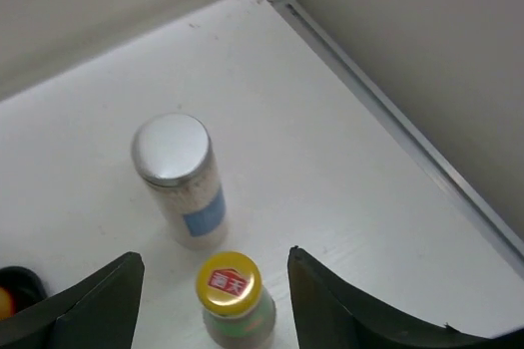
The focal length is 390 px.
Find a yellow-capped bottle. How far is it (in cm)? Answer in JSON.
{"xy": [240, 310], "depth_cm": 19.6}
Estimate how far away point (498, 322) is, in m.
0.351
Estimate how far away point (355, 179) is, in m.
0.423
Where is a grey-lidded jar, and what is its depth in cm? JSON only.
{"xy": [173, 156], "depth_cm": 27.8}
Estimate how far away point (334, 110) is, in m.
0.464
